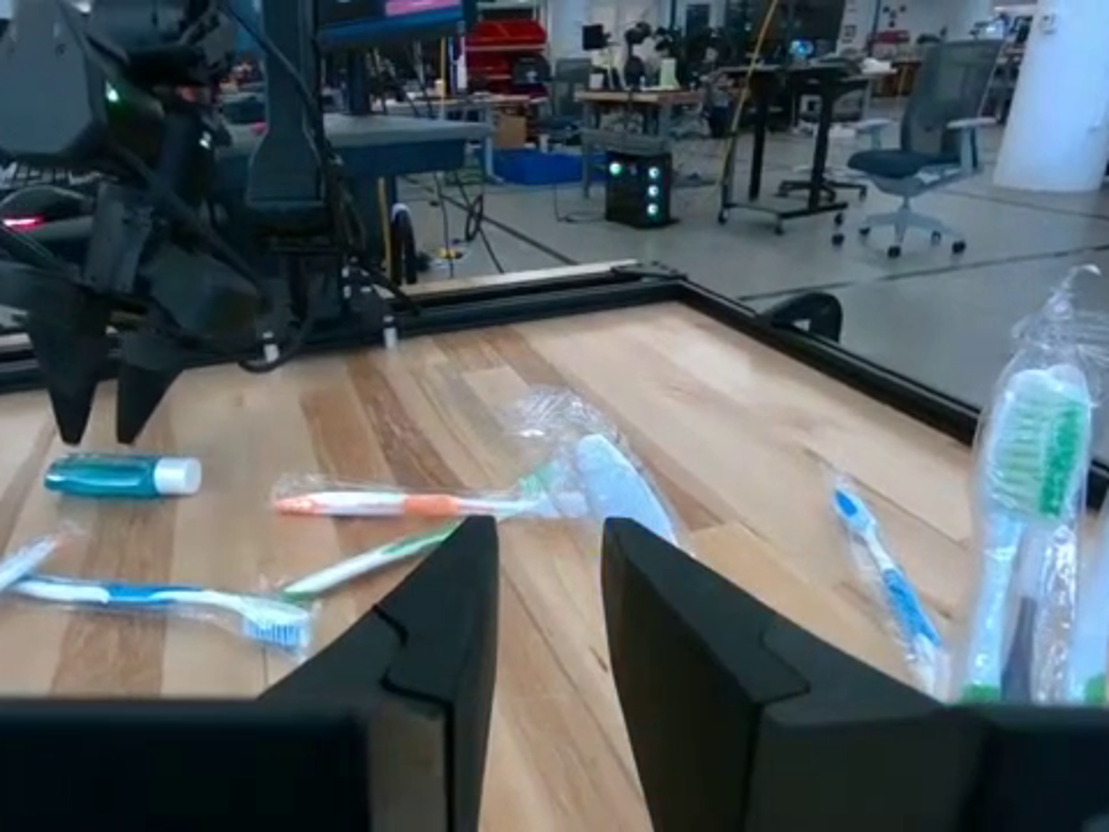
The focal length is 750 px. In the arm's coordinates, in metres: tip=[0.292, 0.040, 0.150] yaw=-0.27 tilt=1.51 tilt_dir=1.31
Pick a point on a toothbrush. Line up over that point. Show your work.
Toothbrush: at (923, 639)
Where the gripper would land: below the picture
Offset right in the picture ≈ 0.168 m
Offset up in the picture ≈ 0.159 m
Picture right, in the arm's axes = (cos(yaw), sin(yaw)) = (cos(-0.27), sin(-0.27)) = (0.964, -0.267)
Picture up, in the arm's axes = (-sin(yaw), cos(yaw)) = (0.267, 0.964)
Move = offset right × picture right + offset up × picture up = 0.168 × (0.964, -0.267) + 0.159 × (0.267, 0.964) = (0.204, 0.108) m
Target = tip + move = (0.292, 0.040) + (0.204, 0.108) = (0.496, 0.148) m
Distance to move = √(0.204² + 0.108²) = 0.231 m
Lined up before moving (within 0.02 m)? 0.231 ≥ 0.02, so no
